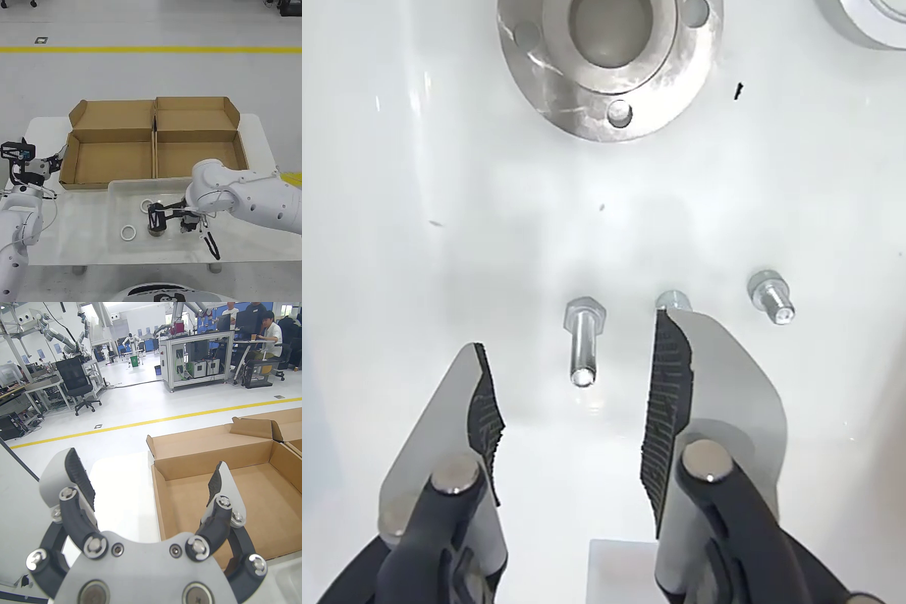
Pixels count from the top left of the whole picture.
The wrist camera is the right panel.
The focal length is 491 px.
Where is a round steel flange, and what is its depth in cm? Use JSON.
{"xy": [611, 33], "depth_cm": 11.1}
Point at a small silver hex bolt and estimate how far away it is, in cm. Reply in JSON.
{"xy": [584, 341], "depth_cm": 16.5}
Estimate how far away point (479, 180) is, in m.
0.15
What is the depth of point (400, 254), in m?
0.16
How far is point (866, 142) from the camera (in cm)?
14.2
